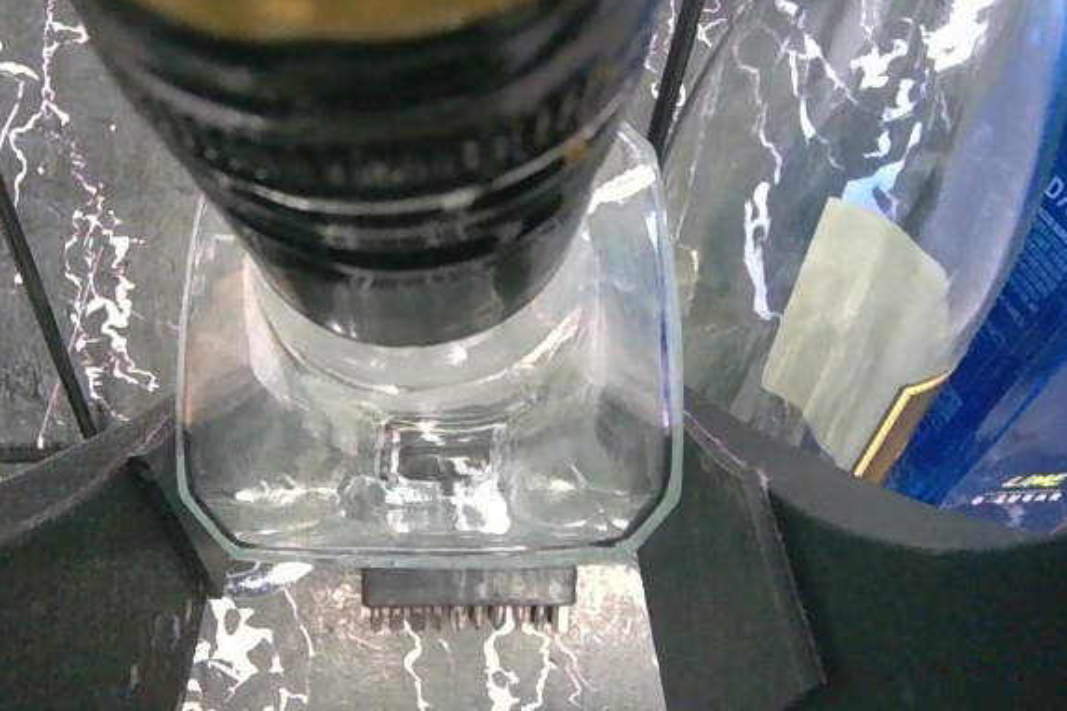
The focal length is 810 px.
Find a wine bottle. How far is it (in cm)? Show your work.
Location: (859, 147)
Endpoints: (728, 29), (1043, 172)
Size in the image = √((1043 − 728)² + (172 − 29)²) = 346 px
Real size ≈ 7.2 cm
Distance from the camera = focal length × real size / size in the image = 810 × 7.2 / 346 = 16.9 cm
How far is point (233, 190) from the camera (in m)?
0.062
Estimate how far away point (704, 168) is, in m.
0.312
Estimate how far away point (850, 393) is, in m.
0.196
